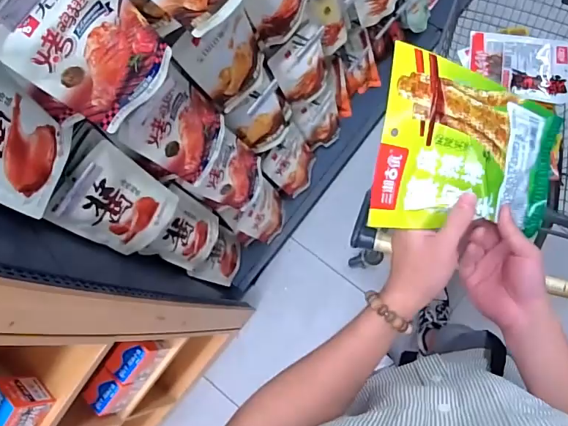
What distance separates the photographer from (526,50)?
1090 mm

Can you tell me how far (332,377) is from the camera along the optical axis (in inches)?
16.28

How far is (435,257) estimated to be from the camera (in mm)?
409

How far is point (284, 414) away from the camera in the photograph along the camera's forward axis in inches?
15.94

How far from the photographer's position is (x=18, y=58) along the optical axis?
453mm

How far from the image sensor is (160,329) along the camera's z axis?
91.2 centimetres

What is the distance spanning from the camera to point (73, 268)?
67.4 cm

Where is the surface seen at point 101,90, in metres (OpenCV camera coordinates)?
(-0.254, -0.166, 0.570)

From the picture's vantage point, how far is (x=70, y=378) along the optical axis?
77.9 centimetres

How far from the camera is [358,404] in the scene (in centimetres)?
47.9
